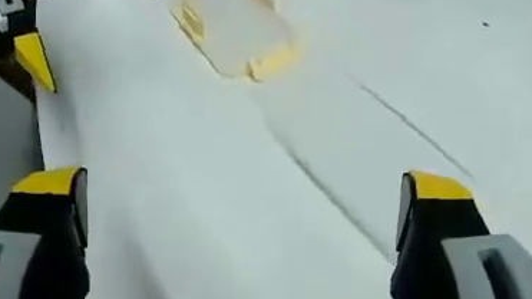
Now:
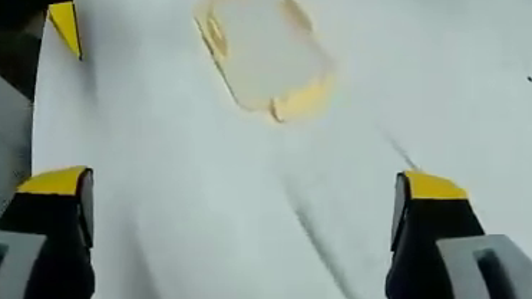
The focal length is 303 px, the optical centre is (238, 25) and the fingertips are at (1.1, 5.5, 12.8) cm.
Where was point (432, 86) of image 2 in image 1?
[394, 41]
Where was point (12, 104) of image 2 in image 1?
[18, 107]
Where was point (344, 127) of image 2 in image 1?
[317, 79]
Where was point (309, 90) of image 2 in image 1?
[280, 54]
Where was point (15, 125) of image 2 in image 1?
[23, 126]
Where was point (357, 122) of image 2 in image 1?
[328, 74]
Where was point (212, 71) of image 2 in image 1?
[192, 50]
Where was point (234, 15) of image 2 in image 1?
[205, 3]
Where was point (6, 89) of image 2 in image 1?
[12, 95]
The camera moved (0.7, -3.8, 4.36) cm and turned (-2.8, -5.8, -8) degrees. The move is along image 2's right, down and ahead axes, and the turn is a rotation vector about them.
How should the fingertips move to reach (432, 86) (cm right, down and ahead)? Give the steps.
Same point in image 1: (394, 41)
Lens distortion: too large to triangulate
Depth: about 27.9 cm
Right of the camera: about 21.3 cm
Down from the camera: about 6.7 cm
Offset = (right, down, depth) - fingertips = (21.3, 6.7, 27.9) - (1.1, 5.5, 12.8) = (20.2, 1.2, 15.1) cm
If I closed now, would that point be between the fingertips? no
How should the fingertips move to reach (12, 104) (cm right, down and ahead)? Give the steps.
Same point in image 1: (18, 107)
Lens distortion: too large to triangulate
Depth: about 22.8 cm
Right of the camera: about -22.2 cm
Down from the camera: about 7.7 cm
Offset = (right, down, depth) - fingertips = (-22.2, 7.7, 22.8) - (1.1, 5.5, 12.8) = (-23.3, 2.2, 10.0) cm
If I closed now, would that point be between the fingertips? no
